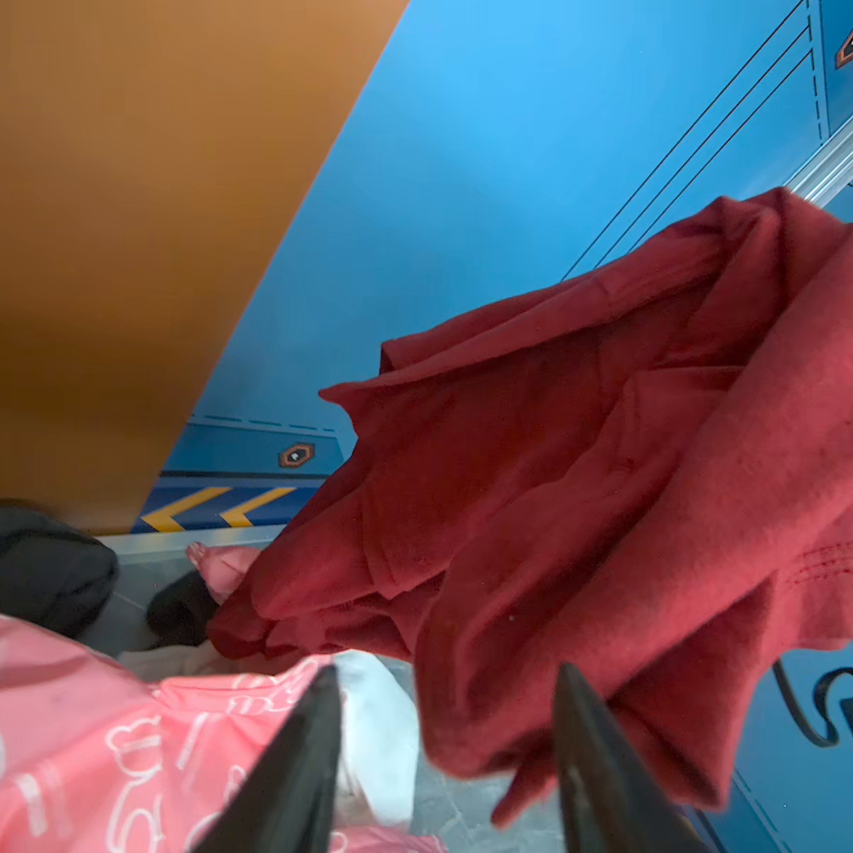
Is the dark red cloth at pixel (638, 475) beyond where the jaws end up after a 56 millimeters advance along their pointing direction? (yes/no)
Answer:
yes
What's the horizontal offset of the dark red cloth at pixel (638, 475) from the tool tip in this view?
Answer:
2.9 inches right
